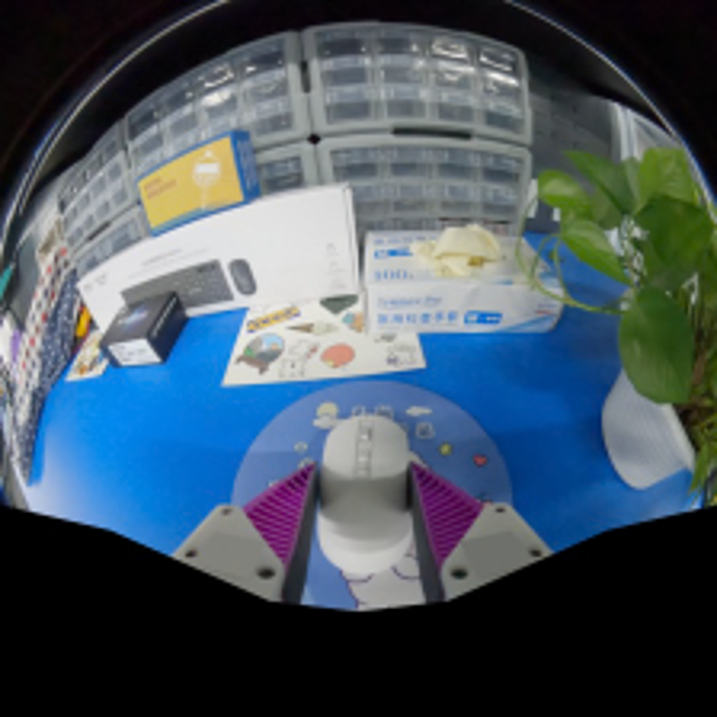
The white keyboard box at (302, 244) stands 13.4 centimeters high.
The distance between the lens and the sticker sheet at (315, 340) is 30.0 centimeters.
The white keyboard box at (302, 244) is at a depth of 29.5 centimeters.
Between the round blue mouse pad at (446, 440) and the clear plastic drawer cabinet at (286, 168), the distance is 34.4 centimeters.
